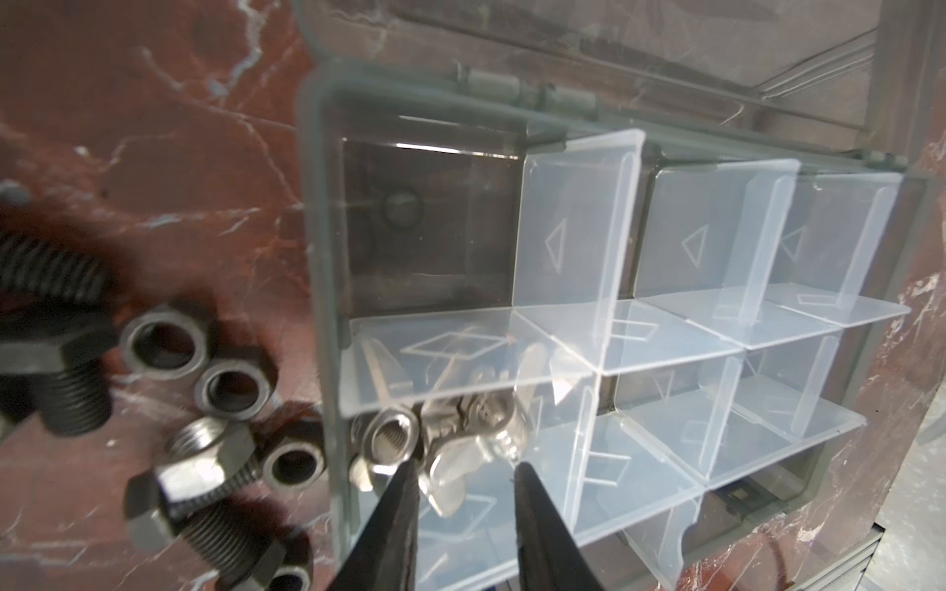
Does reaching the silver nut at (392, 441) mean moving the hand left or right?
Confirmed: left.
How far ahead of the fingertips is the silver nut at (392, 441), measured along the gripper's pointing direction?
Still 0.013 meters.
